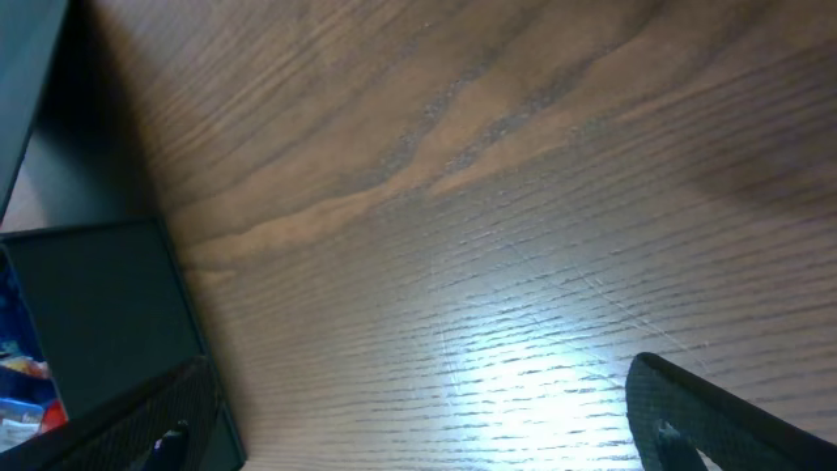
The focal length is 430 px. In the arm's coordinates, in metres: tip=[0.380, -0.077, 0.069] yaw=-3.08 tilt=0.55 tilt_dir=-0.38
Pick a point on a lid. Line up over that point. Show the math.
Lid: at (21, 28)
Spot straight below the gripper: (518, 286)
Error right in the picture ≈ -0.384 m
Error up in the picture ≈ 0.140 m
Picture right, in the arm's axes = (cos(yaw), sin(yaw)) = (cos(-3.08), sin(-3.08)) = (-0.998, -0.062)
Picture up, in the arm's axes = (-sin(yaw), cos(yaw)) = (0.062, -0.998)
Move = error right × picture right + error up × picture up = -0.384 × (-0.998, -0.062) + 0.140 × (0.062, -0.998) = (0.392, -0.116) m
Goal = tip + move = (0.380, -0.077) + (0.392, -0.116) = (0.772, -0.193) m
Length of the move = √(0.392² + (-0.116)²) = 0.409 m
Lined up before the move (within 0.02 m)? 0.409 ≥ 0.02, so no
